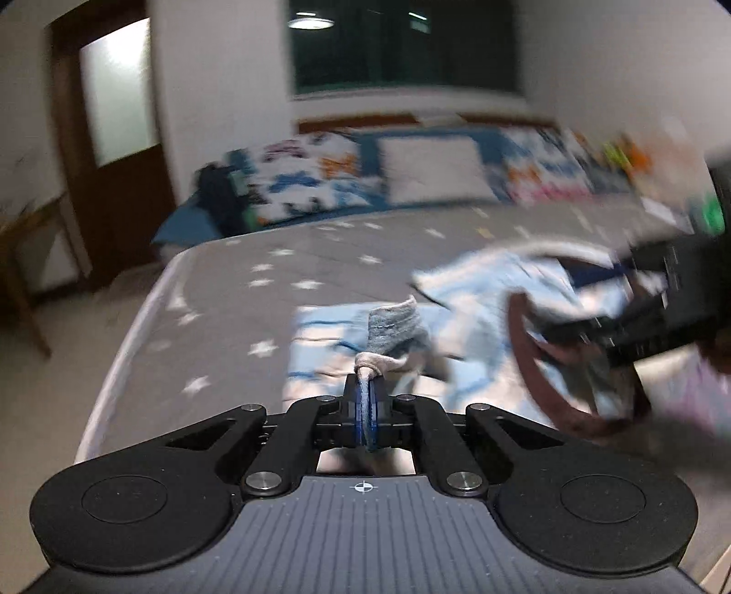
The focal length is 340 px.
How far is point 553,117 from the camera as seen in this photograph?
2.215m

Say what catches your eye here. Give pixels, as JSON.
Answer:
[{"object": "garment", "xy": [388, 325]}]

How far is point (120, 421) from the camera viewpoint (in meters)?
0.236

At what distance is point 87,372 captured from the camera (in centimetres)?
126.1

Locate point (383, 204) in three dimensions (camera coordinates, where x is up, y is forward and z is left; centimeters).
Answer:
(52.0, 175.0, -9.5)

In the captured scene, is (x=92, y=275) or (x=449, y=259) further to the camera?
(x=92, y=275)

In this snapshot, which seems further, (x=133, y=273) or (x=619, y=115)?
(x=133, y=273)

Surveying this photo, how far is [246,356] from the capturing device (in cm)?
31.1

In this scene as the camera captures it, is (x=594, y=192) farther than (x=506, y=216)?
Yes

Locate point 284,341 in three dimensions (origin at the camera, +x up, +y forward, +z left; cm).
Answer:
(-3.7, 32.7, 7.8)

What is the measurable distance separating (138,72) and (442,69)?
229.4 cm

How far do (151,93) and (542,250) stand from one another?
241.7 centimetres

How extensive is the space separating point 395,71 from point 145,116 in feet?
6.112

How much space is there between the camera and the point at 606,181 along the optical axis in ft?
5.567

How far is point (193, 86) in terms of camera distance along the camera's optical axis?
150.0 centimetres

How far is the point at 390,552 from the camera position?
0.047 meters

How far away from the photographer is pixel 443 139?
1794 millimetres

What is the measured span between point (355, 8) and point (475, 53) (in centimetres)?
105.7
